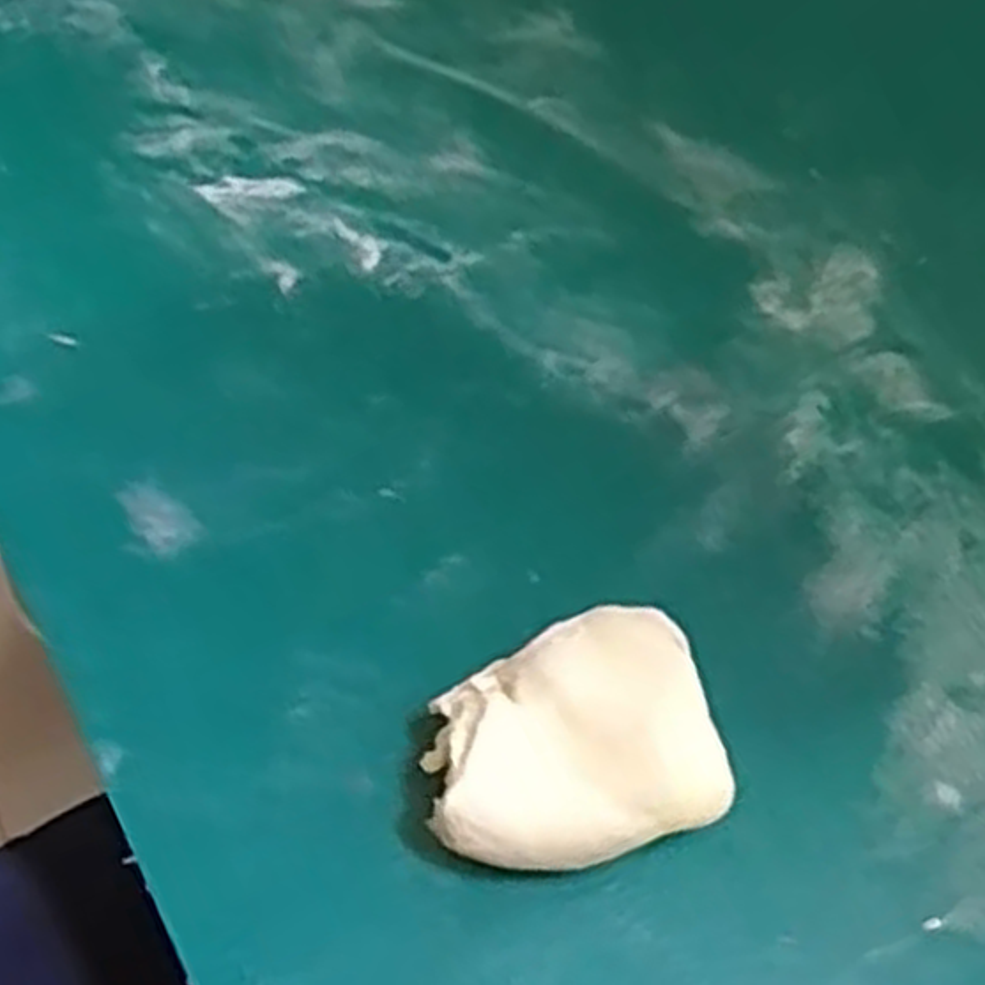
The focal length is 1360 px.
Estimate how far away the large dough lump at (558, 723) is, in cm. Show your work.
Edges: (427, 826), (715, 721)
True size ≈ 8.2 cm
Size in the image = √((715 − 427)² + (826 − 721)²) = 307 px
Depth = focal length × true size / size in the image = 1360 × 8.2 / 307 = 36.3 cm
